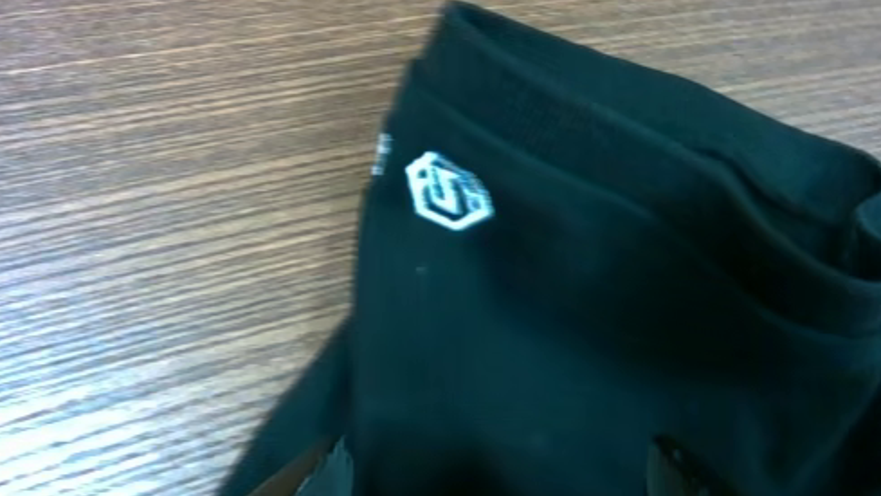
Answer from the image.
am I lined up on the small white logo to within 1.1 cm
No
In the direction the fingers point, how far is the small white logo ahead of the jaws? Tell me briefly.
Looks like 6.0 cm.
